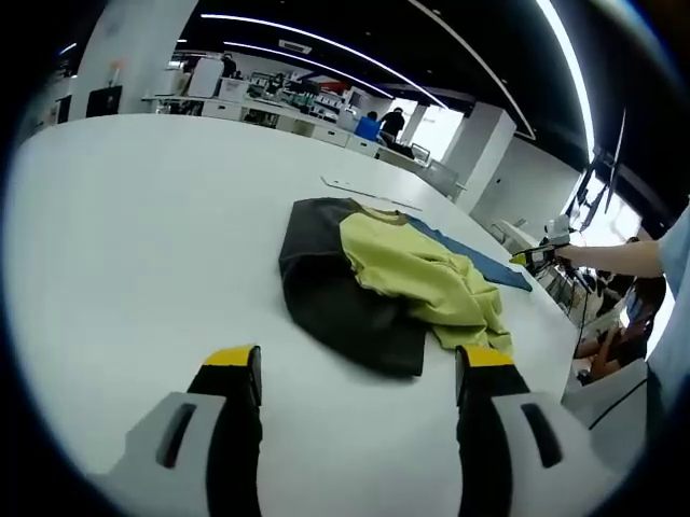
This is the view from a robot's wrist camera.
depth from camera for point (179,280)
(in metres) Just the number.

0.15

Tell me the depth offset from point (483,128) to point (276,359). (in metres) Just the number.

-3.20

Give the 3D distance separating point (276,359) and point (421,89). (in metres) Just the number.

6.16

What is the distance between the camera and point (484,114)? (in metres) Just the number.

3.26

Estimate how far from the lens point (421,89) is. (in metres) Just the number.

4.40

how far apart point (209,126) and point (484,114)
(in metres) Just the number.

4.61

